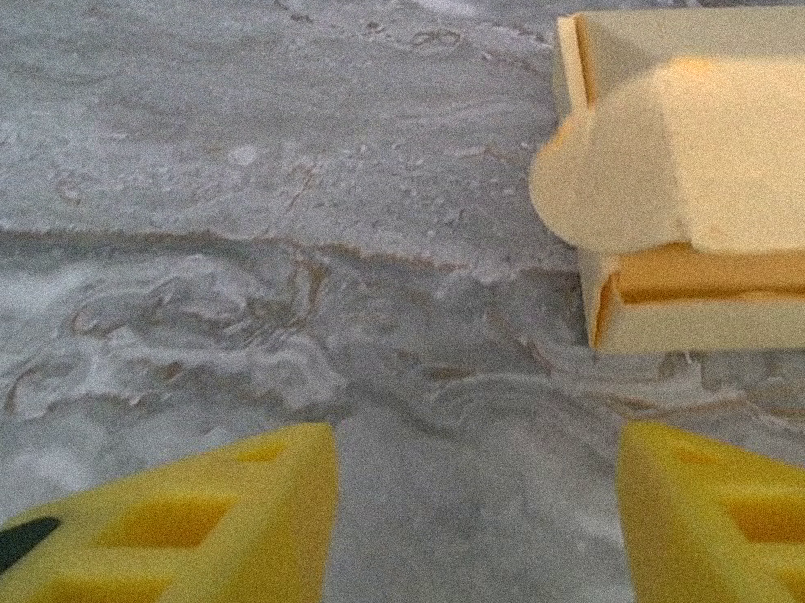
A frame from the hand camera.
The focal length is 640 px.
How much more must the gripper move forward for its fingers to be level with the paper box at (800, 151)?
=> 3.1 centimeters
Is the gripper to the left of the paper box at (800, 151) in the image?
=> yes
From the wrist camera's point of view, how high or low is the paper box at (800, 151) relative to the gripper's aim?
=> 3.7 centimeters up
